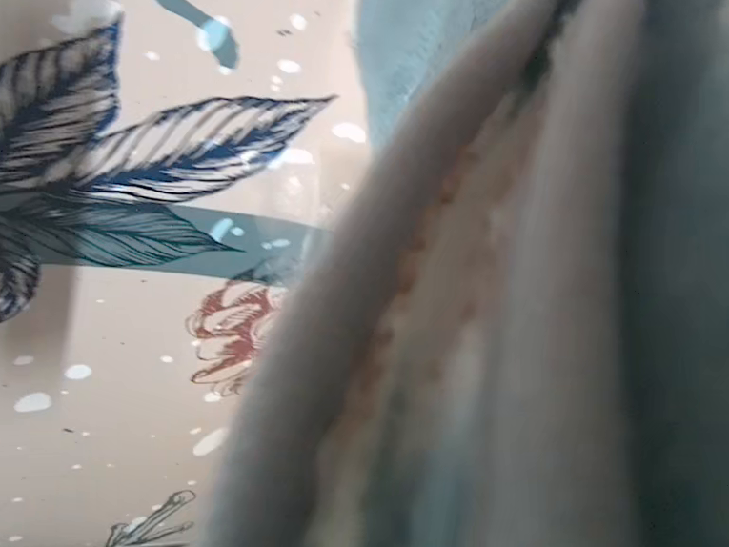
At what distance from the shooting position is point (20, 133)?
21.08 inches

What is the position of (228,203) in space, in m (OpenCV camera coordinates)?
(-0.117, -0.063, 0.617)

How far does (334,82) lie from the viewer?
0.532 meters

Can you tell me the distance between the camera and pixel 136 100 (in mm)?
527

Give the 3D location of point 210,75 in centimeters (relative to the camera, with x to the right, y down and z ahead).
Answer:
(-11.6, -14.6, 51.7)

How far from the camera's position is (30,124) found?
1.743 feet

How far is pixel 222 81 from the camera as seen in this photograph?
20.56 inches

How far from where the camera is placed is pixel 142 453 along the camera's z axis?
885 millimetres

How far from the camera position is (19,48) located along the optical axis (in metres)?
0.484

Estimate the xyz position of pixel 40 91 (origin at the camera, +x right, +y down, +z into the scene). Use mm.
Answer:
(-231, -128, 512)

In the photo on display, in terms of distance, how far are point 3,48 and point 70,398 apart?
1.333 ft

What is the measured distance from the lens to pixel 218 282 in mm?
691

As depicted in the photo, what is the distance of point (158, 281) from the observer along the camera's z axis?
67.8 cm
